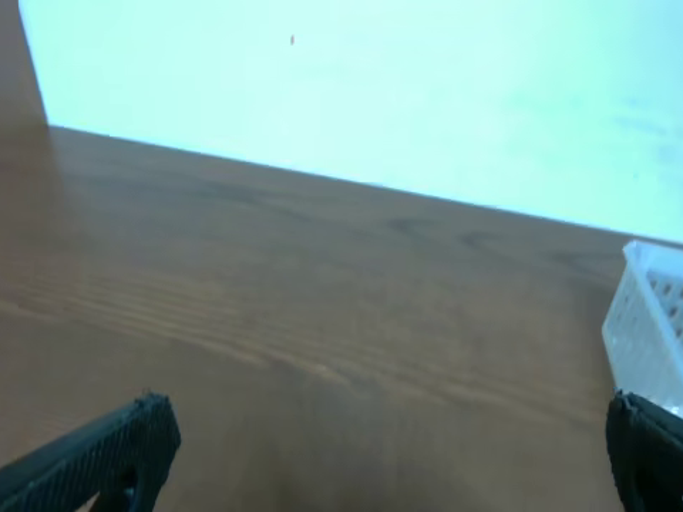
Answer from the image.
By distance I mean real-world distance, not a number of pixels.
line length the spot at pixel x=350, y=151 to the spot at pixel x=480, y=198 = 183 mm.
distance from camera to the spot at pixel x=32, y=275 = 407 mm.
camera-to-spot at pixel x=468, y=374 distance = 350 mm.
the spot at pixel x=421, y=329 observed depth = 391 mm.
